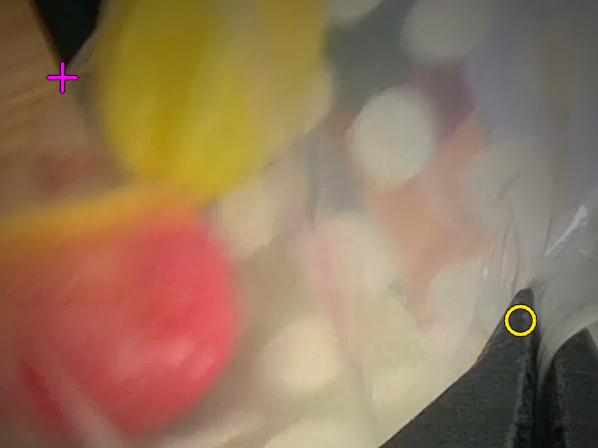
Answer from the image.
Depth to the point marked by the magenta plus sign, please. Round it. roughly 0.39 metres
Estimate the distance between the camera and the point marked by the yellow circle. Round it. roughly 0.13 metres
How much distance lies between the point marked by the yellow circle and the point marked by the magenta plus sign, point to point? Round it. roughly 0.30 metres
